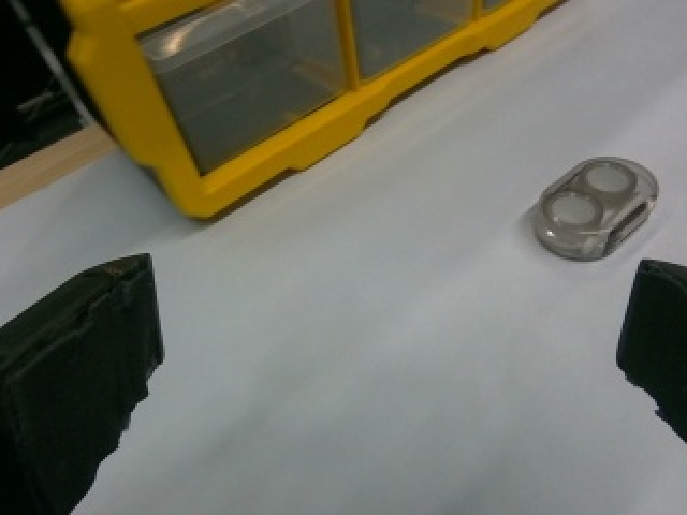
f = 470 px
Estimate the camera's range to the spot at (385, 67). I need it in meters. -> about 0.31 meters
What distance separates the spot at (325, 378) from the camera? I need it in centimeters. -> about 20 centimeters
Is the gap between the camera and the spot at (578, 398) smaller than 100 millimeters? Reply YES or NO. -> NO
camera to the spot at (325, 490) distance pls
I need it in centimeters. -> about 17 centimeters
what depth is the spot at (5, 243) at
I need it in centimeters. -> about 29 centimeters
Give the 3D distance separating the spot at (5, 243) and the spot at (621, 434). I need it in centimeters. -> about 35 centimeters
